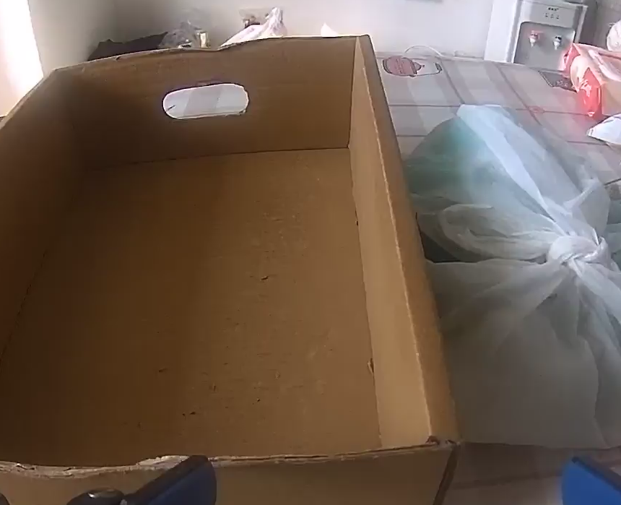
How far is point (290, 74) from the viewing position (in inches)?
17.48

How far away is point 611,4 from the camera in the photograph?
5.090 ft

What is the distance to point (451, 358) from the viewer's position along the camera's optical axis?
10.07 inches

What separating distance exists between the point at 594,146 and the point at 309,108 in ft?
1.035

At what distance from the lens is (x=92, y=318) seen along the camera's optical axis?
35.0 centimetres

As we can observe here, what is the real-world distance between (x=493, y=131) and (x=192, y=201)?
0.804ft

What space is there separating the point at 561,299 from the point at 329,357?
0.139 metres

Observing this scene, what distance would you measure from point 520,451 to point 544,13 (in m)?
1.689

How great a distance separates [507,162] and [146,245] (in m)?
0.265

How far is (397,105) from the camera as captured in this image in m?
0.585

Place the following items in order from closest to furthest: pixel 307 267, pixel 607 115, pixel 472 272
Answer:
pixel 472 272 → pixel 307 267 → pixel 607 115

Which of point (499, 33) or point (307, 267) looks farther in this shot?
point (499, 33)

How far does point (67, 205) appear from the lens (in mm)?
445

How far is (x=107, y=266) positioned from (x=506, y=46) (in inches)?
66.07

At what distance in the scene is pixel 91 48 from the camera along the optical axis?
5.672 feet

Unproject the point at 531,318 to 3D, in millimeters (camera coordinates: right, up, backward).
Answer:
(106, -30, -243)

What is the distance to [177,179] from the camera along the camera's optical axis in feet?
1.533

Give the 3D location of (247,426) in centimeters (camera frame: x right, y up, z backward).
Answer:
(-3.6, -9.4, -28.4)

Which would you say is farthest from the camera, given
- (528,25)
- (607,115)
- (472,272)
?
(528,25)

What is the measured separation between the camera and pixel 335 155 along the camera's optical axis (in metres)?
0.479

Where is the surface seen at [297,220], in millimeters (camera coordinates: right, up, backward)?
(-10, 24, -413)

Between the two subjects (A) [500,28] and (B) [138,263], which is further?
(A) [500,28]

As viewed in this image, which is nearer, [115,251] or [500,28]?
[115,251]
